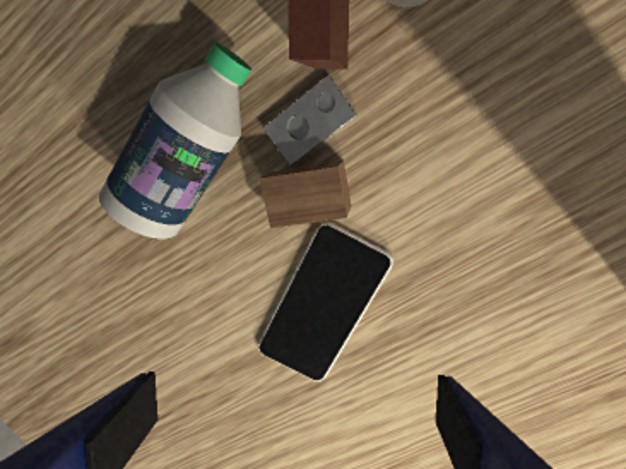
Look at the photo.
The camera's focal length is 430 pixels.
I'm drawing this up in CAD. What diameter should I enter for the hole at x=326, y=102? 1.4 cm
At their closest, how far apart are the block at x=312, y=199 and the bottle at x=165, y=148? 3.0 cm
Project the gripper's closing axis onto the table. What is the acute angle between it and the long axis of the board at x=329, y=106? 37 deg
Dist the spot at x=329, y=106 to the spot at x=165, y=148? 12.6 cm
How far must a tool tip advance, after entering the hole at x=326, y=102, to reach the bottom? 0.4 cm
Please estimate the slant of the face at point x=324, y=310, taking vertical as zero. 90 deg
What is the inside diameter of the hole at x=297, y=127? 1.8 cm
